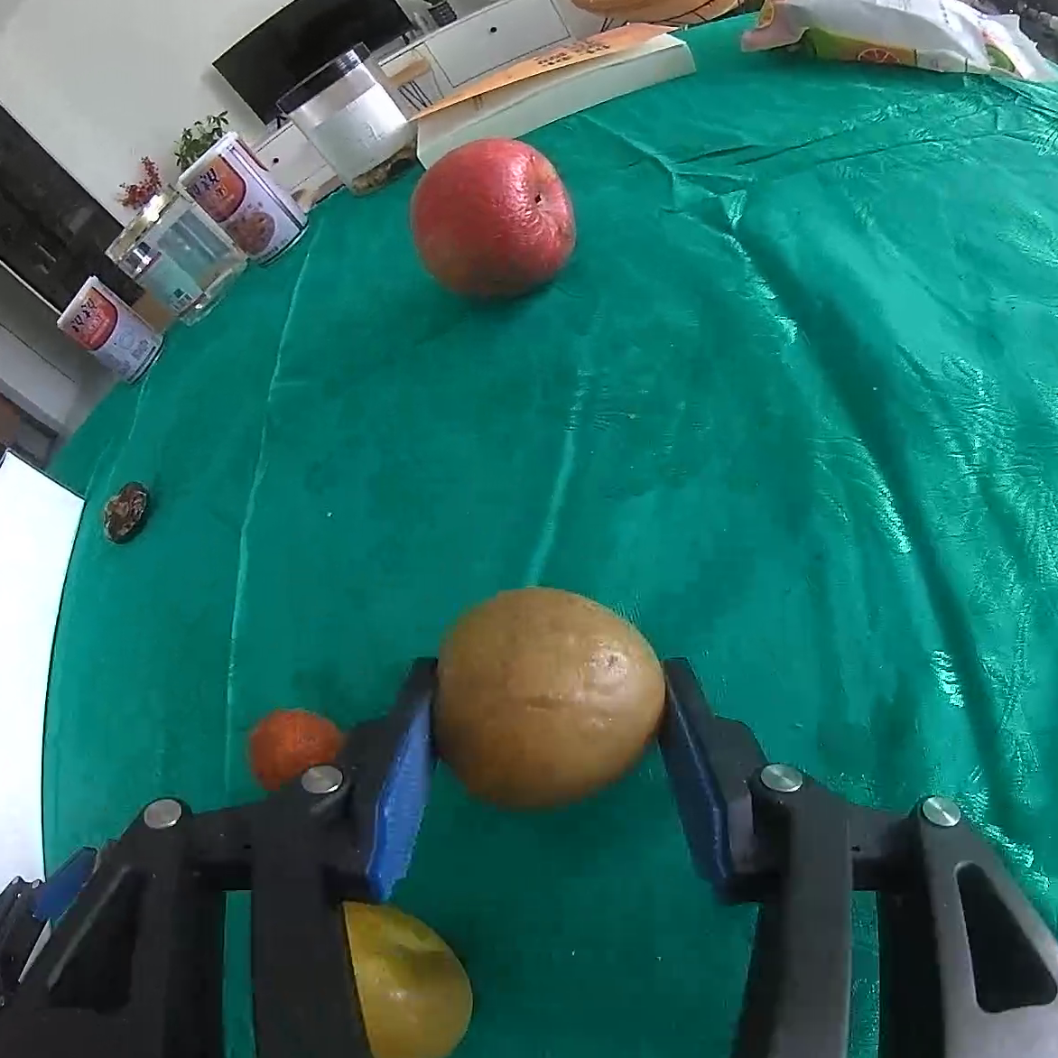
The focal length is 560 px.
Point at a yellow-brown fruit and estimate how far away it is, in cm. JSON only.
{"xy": [549, 695], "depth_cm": 9.4}
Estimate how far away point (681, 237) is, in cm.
19.6
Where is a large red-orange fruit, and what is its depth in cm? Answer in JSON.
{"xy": [493, 216], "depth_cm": 17.2}
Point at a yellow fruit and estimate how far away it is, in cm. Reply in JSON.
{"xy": [405, 994], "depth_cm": 8.4}
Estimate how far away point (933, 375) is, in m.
0.129
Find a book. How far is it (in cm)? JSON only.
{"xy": [559, 77], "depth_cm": 28.2}
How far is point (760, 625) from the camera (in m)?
0.124
